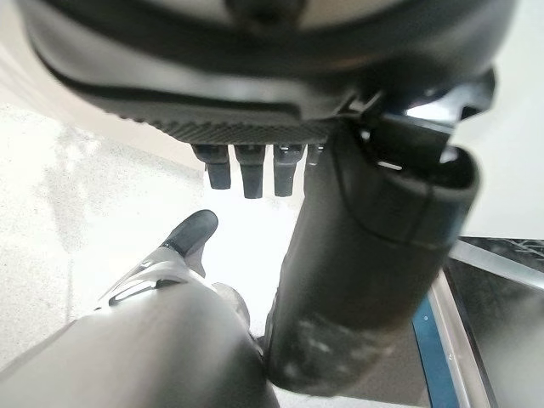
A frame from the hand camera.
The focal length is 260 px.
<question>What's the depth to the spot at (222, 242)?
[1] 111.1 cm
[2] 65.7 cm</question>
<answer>[2]</answer>
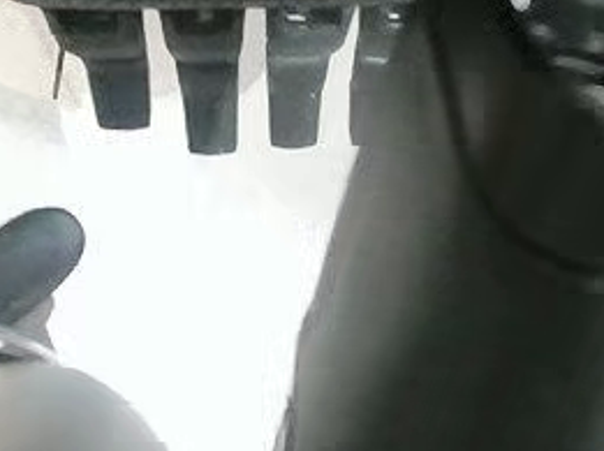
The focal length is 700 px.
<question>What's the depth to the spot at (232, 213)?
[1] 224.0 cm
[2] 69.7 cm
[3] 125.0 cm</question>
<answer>[2]</answer>
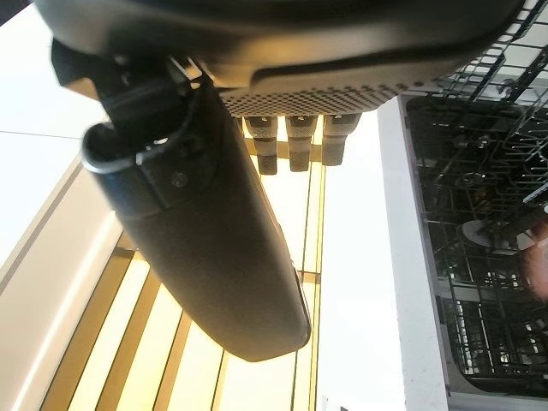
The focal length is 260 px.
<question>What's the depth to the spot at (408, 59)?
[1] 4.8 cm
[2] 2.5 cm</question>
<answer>[1]</answer>
